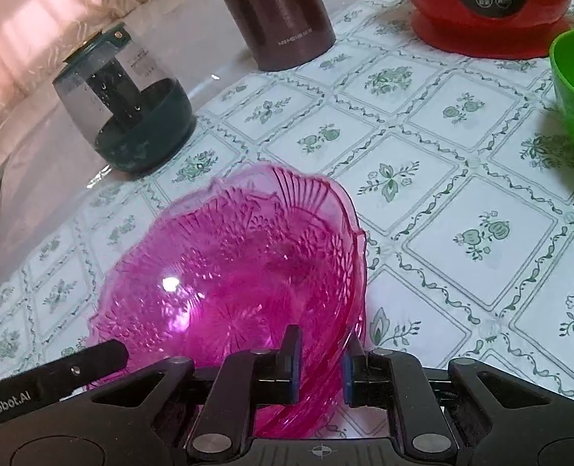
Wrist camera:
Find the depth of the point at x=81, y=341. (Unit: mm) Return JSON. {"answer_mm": 295}
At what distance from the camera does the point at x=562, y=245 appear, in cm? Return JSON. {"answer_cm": 19.1}
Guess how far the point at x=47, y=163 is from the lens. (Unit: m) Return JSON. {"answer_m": 0.588}
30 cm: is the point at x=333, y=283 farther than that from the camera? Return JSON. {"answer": false}
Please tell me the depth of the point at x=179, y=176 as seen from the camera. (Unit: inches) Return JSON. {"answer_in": 15.0}
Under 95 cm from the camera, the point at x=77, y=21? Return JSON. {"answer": false}
